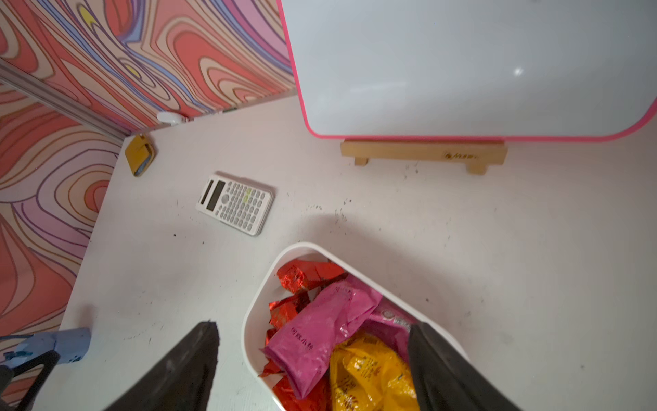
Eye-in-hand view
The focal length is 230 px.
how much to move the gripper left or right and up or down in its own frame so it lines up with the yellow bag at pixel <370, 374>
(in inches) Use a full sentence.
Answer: To line the gripper up with the yellow bag at pixel <370, 374> in its own frame, it should move 1.8 in to the right and 5.5 in down.
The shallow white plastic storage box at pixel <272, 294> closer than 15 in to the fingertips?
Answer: Yep.
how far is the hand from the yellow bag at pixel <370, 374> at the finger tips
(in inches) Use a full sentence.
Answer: The Euclidean distance from the gripper fingertips to the yellow bag at pixel <370, 374> is 6.4 in.
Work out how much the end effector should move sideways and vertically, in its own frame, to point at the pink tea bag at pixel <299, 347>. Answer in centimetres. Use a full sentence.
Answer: Aligning the claw with the pink tea bag at pixel <299, 347> in the tool frame takes 2.0 cm to the left and 12.3 cm down.
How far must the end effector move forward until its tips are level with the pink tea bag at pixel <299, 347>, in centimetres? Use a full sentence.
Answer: For the fingertips to be even with the pink tea bag at pixel <299, 347>, the arm must advance 7.7 cm.
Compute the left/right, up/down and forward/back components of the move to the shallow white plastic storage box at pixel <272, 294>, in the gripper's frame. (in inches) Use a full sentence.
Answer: Measured from the fingertips in the gripper's frame, the shallow white plastic storage box at pixel <272, 294> lies 2.7 in to the left, 6.4 in down and 7.0 in forward.
